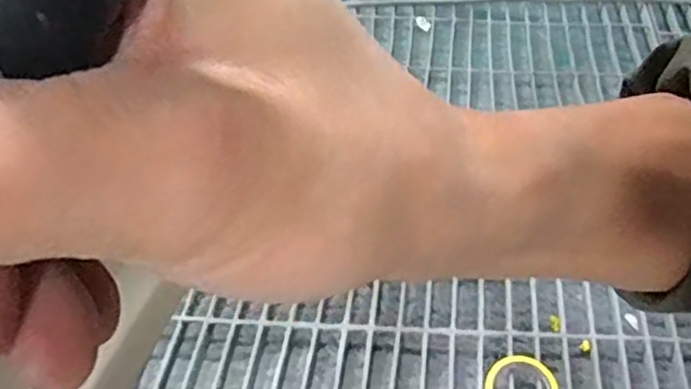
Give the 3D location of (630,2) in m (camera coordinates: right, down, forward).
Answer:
(0.662, -0.450, 1.491)

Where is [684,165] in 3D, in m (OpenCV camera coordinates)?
(0.114, -0.010, 0.214)

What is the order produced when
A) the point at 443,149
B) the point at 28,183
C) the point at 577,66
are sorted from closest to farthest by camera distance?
1. the point at 28,183
2. the point at 443,149
3. the point at 577,66

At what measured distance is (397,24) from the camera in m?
1.472

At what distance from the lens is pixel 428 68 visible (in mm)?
1395

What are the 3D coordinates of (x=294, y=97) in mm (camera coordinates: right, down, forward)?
(-8, -15, 106)

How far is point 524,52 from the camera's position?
1.392 m

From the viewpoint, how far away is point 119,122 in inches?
3.56

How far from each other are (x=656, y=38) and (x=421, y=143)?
4.848 feet

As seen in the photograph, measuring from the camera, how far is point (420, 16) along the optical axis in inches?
58.40

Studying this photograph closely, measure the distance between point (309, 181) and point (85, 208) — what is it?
0.031 metres

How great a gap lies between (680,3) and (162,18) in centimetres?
162.8

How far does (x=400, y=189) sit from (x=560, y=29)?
1467 millimetres

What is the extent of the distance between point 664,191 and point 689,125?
0.035 m

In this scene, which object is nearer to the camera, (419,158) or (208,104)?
(208,104)

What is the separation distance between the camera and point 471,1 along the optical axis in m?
1.507

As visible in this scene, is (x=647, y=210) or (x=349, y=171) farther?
(x=647, y=210)

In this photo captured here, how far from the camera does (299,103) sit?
10.6cm

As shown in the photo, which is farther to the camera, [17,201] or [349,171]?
[349,171]

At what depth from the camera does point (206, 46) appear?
0.355 feet

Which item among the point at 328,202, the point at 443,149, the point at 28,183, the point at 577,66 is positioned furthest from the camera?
the point at 577,66

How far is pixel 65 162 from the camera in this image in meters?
0.086
